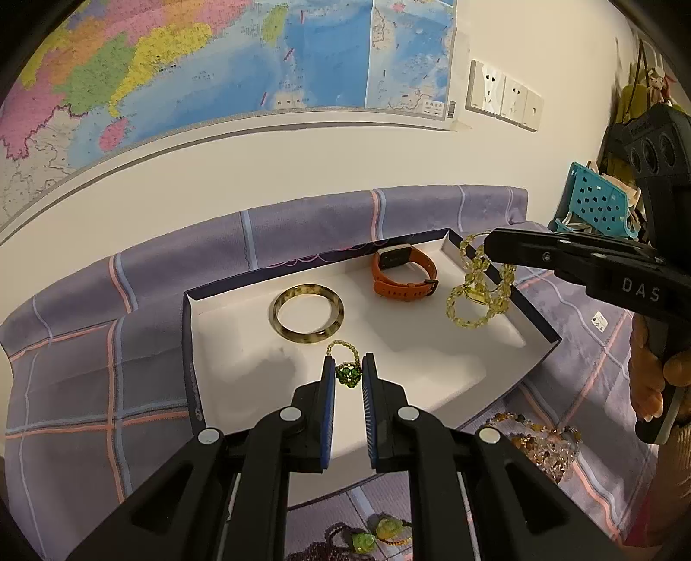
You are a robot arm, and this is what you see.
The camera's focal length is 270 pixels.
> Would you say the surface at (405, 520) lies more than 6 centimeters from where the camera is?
yes
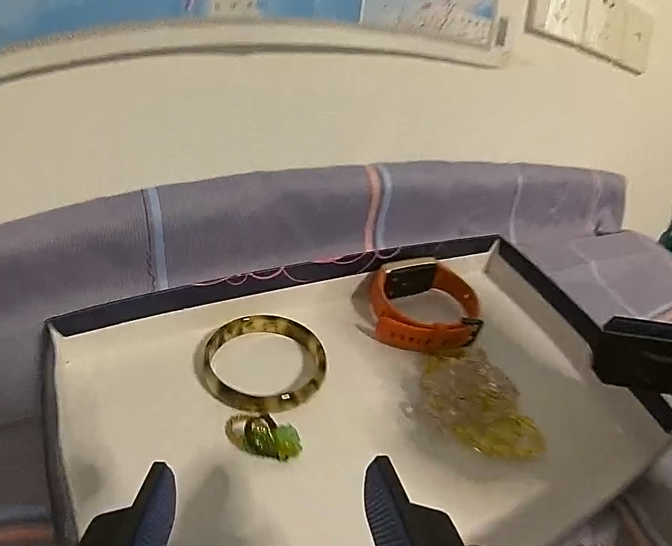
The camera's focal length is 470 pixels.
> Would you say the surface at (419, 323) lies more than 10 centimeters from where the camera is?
yes
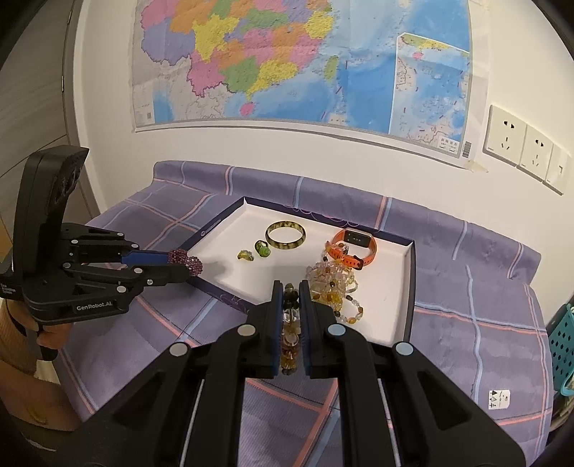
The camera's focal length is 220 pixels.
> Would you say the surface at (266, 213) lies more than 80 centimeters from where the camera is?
no
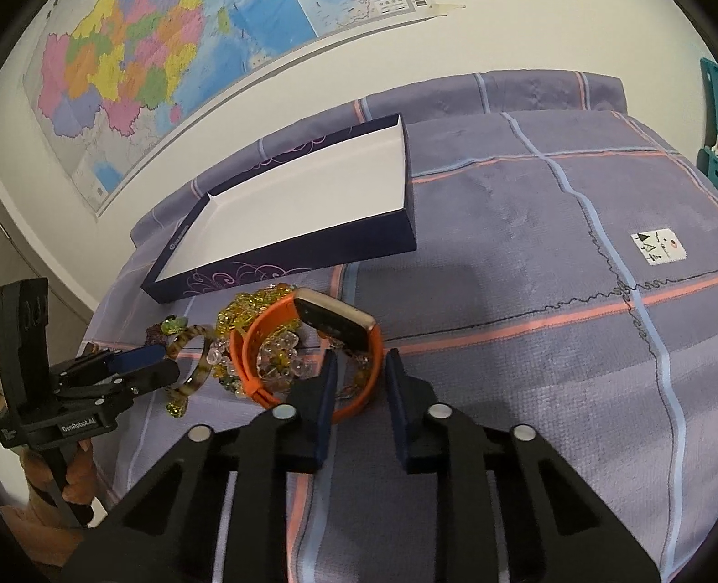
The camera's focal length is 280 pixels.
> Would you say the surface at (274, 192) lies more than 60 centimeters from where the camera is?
no
